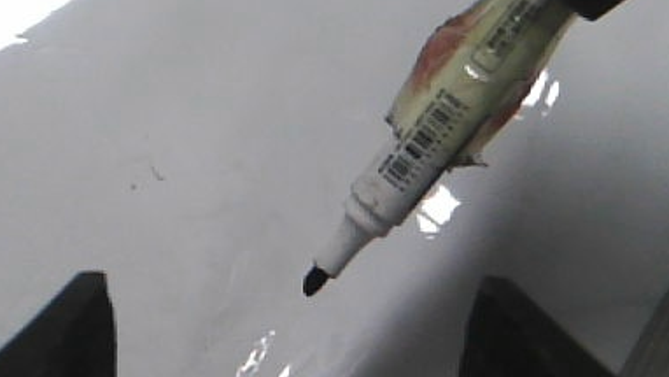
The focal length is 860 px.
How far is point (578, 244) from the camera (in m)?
0.30
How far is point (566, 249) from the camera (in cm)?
29.9
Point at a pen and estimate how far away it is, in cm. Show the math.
Location: (477, 67)
Opposite edges: (392, 106), (472, 162)
Apparent span = √((472 - 392)² + (162 - 106)²) = 98 px
Real span ≈ 2.1 cm
Distance from the camera = focal length · real span / apparent span = 860 · 2.1 / 98 = 18.4 cm
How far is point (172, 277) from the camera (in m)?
0.25
